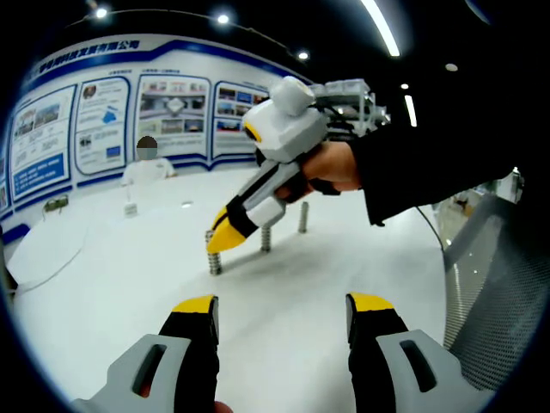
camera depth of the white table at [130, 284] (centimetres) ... 16.1
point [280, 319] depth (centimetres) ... 15.5
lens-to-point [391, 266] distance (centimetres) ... 23.4
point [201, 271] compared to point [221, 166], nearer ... point [201, 271]
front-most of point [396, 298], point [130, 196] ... point [396, 298]
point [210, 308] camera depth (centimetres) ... 8.6
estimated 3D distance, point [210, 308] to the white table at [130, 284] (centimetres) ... 17.4
